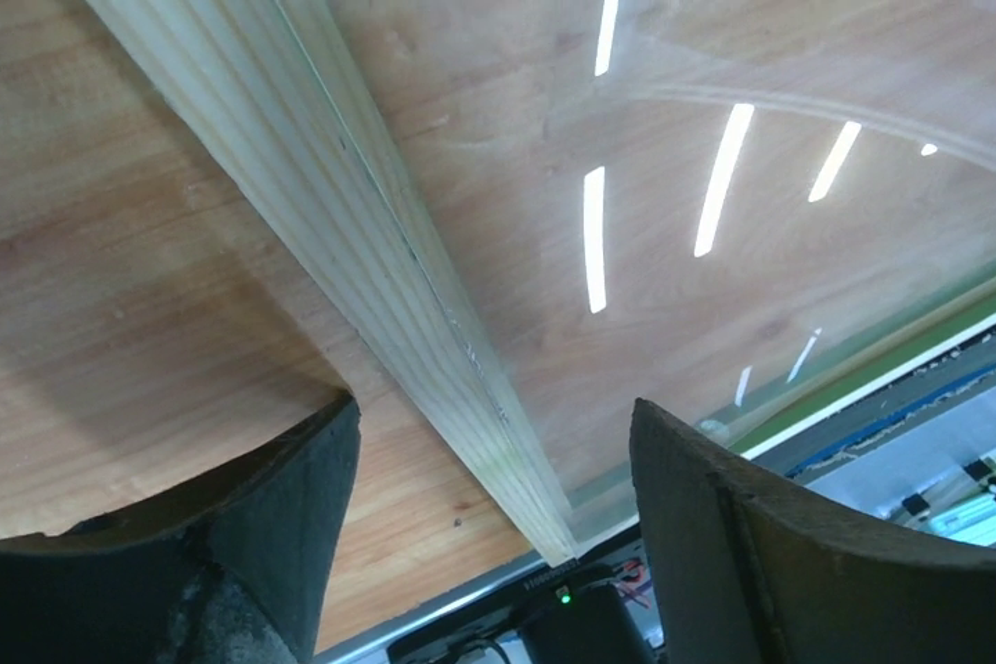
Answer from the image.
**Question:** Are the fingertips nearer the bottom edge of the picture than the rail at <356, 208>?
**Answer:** yes

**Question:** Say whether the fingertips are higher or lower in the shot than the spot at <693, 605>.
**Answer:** higher

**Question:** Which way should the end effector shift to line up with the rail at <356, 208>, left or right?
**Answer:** left

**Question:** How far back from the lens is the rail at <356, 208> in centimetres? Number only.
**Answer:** 10.5

